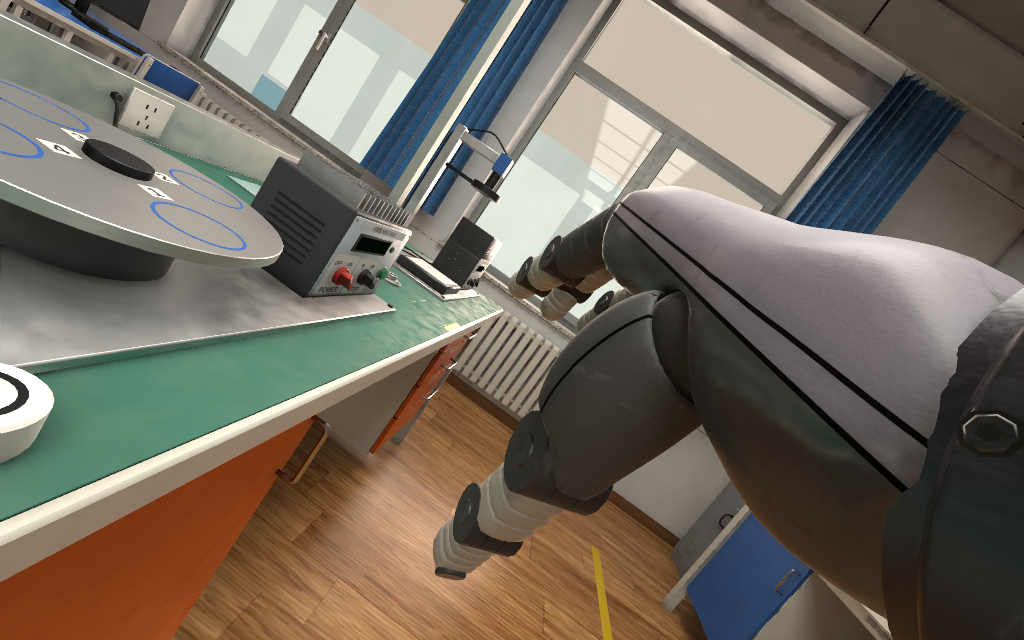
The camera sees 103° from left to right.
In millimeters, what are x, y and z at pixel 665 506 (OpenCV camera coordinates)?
(1106, 1344, 2968)

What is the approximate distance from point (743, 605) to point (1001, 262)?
2714 mm

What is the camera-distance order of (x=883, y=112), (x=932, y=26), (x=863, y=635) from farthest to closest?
(x=932, y=26), (x=883, y=112), (x=863, y=635)

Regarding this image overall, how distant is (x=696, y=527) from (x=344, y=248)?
3019mm

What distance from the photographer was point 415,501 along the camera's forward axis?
1.70 meters

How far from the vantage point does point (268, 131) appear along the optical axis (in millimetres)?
3065

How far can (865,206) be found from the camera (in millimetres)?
2471

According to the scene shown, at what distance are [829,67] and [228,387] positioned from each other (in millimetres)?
3606

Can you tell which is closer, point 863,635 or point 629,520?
point 863,635

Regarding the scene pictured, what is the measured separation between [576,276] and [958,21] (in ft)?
13.19

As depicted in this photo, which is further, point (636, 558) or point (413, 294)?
point (636, 558)

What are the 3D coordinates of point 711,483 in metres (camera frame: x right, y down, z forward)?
(1.413, 1.158, 2.918)

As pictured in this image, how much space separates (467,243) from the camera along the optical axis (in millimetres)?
1506

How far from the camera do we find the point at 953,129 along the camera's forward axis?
2.57 meters

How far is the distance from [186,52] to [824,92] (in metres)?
4.71

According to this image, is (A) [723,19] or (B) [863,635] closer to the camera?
(B) [863,635]

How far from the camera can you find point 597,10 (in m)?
2.76

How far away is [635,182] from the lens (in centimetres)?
299.6

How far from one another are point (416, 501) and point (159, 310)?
1528 mm

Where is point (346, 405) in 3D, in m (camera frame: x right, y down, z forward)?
(-0.595, 0.307, 1.481)

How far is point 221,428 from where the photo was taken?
0.32 metres

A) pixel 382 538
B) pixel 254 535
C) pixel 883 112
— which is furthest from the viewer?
pixel 883 112

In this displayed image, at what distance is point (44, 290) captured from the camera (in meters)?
0.31
